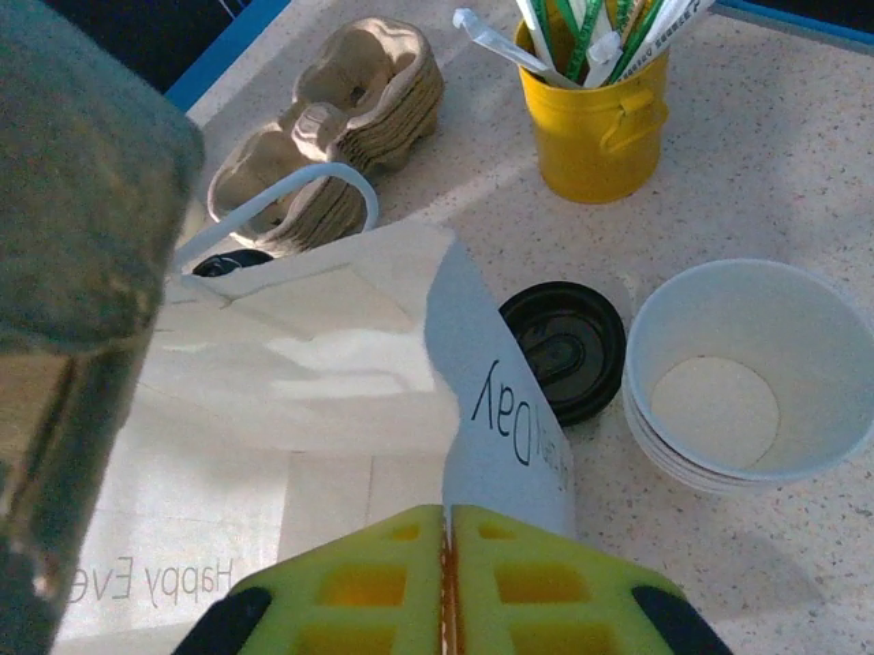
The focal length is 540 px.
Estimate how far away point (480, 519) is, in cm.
8.3
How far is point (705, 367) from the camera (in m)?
0.284
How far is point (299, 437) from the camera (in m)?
0.307
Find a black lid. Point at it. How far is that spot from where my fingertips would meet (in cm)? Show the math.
Where the fingertips would meet: at (446, 531), depth ≈ 9.3 cm
Black lid: at (568, 330), depth ≈ 34.6 cm
Forward = object depth - fingertip depth = 34.6 - 9.3 = 25.3 cm
Right of the fingertips ≈ 8.3 cm
Down from the fingertips ≈ -3.6 cm
Straight-line distance = sqrt(forward^2 + right^2 + down^2) = sqrt(25.3^2 + 8.3^2 + (-3.6)^2) = 26.9 cm
